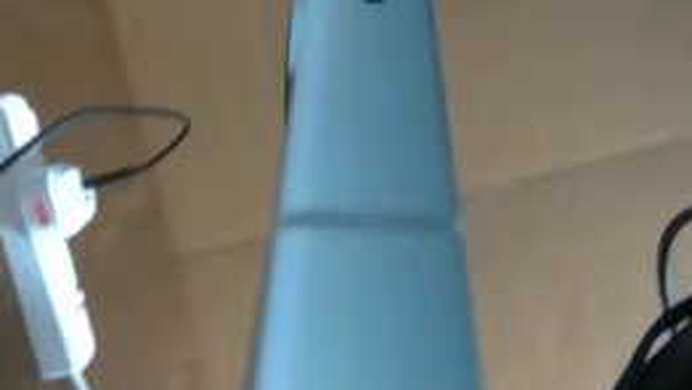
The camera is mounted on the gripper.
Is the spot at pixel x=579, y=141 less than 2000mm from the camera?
Yes.
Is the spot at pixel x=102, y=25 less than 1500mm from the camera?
Yes.
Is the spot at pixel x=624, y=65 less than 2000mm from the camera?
Yes.
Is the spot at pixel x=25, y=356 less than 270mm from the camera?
No.
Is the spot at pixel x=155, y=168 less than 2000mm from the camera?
Yes.
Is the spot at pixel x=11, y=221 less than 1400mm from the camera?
Yes.
